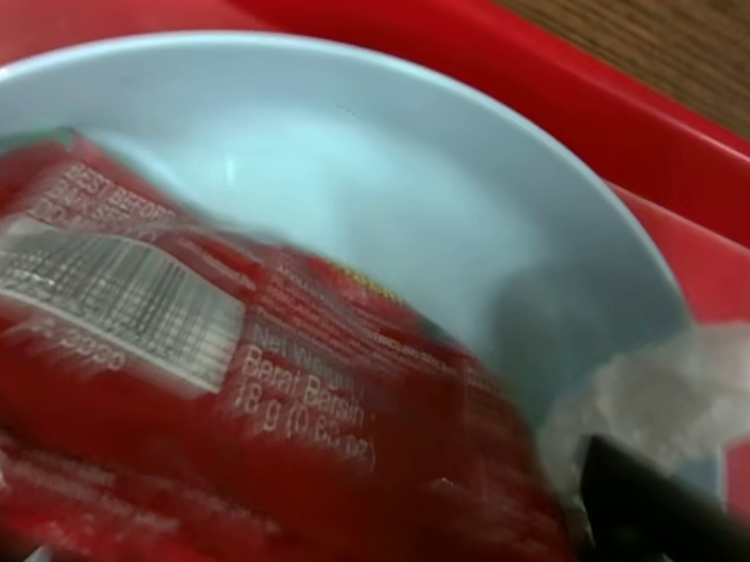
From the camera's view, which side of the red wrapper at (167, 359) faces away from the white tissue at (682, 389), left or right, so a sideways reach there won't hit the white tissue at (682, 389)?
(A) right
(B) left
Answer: B
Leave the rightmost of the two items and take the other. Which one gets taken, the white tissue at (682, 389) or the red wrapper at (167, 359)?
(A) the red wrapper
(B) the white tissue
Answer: A
